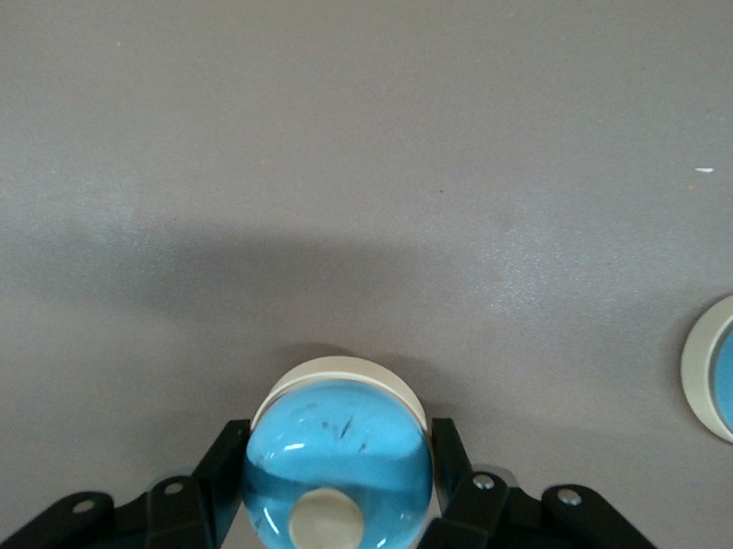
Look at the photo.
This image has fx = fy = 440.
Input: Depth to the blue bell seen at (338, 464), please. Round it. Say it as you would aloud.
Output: Twelve centimetres
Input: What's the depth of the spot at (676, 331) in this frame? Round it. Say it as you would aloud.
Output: Seventeen centimetres
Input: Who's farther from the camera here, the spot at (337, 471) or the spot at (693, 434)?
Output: The spot at (693, 434)
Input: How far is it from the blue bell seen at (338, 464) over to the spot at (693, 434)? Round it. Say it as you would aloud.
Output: Fifteen centimetres
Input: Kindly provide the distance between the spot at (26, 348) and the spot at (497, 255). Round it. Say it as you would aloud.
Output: Nineteen centimetres
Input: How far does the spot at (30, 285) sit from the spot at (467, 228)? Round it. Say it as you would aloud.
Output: Eighteen centimetres
